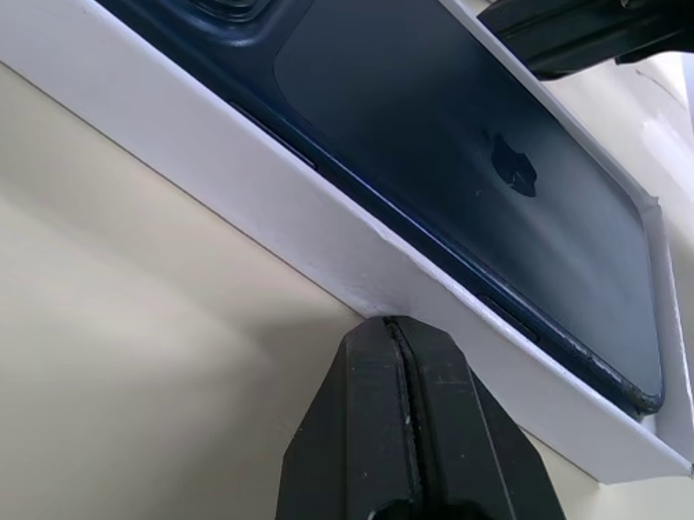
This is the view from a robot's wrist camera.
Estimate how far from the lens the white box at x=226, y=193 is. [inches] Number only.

3.5

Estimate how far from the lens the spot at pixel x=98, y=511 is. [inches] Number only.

2.7

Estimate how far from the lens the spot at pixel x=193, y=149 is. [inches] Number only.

3.3

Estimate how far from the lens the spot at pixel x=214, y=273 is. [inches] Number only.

3.7

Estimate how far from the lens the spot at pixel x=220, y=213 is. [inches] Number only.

3.8

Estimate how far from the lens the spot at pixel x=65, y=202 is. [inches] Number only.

3.3

